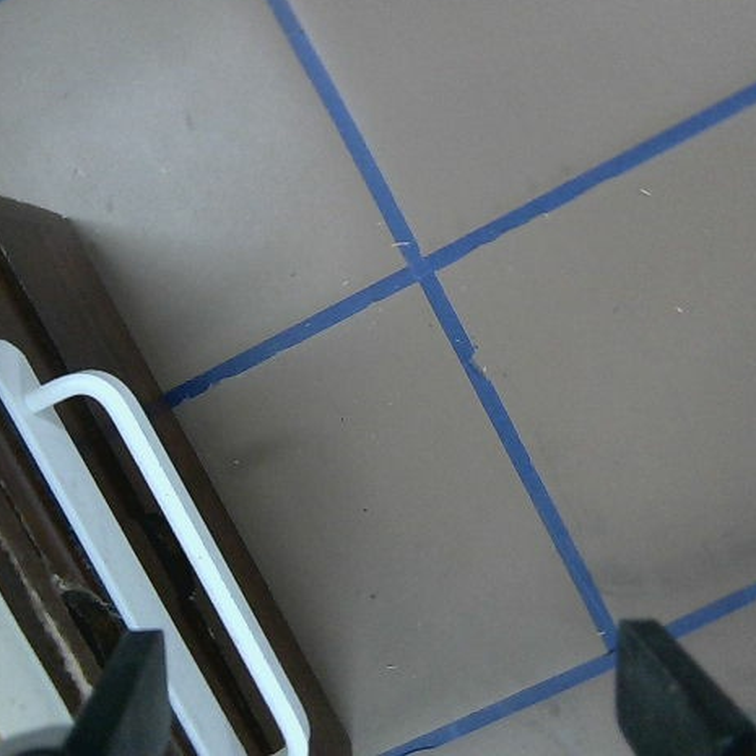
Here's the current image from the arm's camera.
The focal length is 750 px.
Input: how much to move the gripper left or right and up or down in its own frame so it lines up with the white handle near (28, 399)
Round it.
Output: You'd move 12 cm to the left and 4 cm up.
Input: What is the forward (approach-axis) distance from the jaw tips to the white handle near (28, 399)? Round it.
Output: Estimated 10 cm.
